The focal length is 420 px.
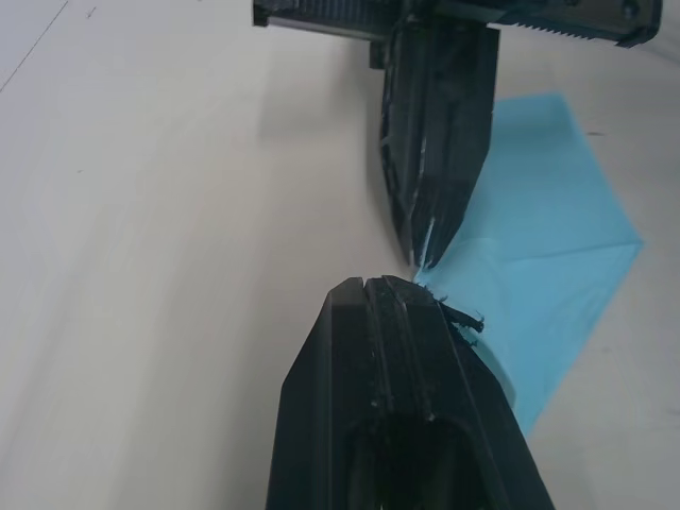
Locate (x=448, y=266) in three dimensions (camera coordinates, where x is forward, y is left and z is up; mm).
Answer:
(130, -34, -4)

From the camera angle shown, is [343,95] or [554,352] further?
[343,95]

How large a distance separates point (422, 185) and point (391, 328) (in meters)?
0.062

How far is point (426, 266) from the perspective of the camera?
0.124 metres

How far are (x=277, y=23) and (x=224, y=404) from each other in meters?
0.121

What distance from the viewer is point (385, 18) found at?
5.04 inches

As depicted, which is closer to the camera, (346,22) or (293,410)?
(293,410)

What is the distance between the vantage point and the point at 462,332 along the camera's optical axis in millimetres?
87

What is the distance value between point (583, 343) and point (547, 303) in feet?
0.047

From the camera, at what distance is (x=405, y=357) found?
0.062 metres

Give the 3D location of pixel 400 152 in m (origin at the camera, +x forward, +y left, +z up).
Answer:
(0.121, -0.017, 0.029)

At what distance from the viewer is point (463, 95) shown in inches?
4.64

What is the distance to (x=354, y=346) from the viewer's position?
0.064 m

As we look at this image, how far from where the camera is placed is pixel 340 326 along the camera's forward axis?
0.223 ft

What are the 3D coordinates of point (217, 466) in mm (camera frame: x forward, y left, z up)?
(118, 35, -61)

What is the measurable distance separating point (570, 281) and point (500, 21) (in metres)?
0.078

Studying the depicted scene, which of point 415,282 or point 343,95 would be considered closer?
point 415,282

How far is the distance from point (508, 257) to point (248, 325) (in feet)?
0.285

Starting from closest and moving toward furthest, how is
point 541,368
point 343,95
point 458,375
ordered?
point 458,375, point 541,368, point 343,95

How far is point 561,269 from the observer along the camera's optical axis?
127 mm

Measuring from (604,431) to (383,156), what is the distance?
98 millimetres

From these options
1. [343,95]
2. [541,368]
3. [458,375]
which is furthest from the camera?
[343,95]

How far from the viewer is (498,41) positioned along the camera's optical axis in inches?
4.70
